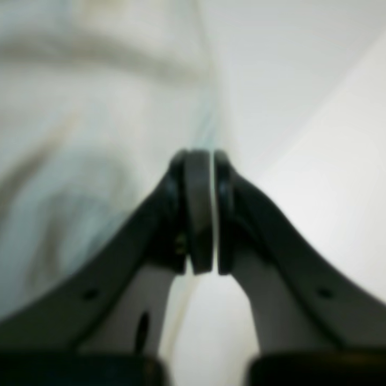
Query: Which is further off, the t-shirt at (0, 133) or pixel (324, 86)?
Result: The more distant is pixel (324, 86).
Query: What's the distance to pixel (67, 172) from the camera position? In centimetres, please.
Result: The depth is 16.0 centimetres.
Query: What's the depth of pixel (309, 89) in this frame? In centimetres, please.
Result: Maybe 20.1 centimetres.
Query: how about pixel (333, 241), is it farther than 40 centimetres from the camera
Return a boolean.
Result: false
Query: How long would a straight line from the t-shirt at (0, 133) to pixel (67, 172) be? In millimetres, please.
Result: 37 millimetres
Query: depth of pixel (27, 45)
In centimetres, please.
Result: About 15.9 centimetres from the camera.
